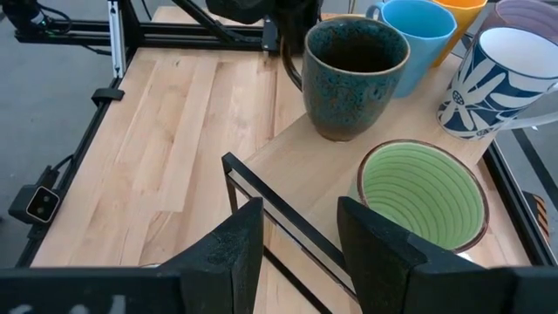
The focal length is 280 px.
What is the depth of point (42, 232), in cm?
41.4
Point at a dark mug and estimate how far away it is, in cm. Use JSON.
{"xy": [357, 51], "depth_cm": 31.2}
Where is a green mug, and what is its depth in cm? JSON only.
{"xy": [415, 184], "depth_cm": 23.0}
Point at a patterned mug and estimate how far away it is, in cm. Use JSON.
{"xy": [506, 74], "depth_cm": 26.7}
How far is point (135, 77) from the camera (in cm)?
61.3
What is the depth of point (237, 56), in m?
0.661
